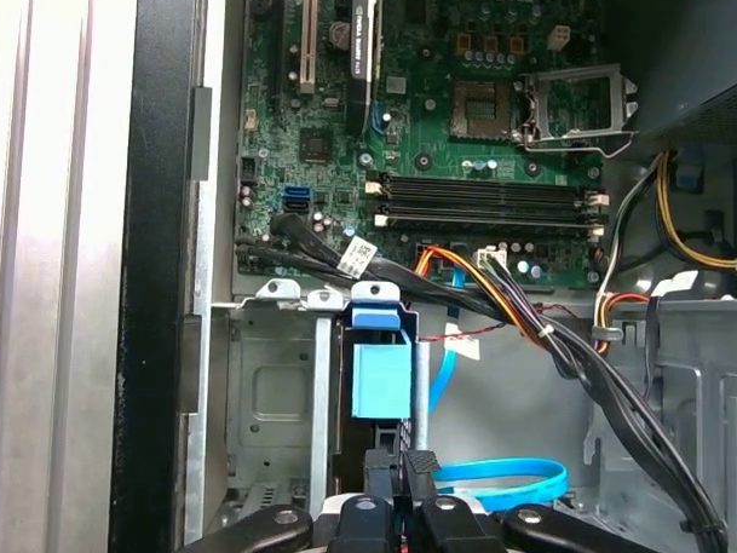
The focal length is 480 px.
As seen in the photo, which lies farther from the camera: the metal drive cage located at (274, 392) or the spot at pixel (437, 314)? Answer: The metal drive cage located at (274, 392)
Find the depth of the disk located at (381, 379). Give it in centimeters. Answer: About 17 cm
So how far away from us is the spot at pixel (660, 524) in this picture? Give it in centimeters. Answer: About 27 cm
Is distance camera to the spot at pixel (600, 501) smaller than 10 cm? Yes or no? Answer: No
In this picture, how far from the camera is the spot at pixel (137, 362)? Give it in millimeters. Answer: About 149 mm
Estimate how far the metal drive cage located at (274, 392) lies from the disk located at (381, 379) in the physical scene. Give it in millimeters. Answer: About 169 mm
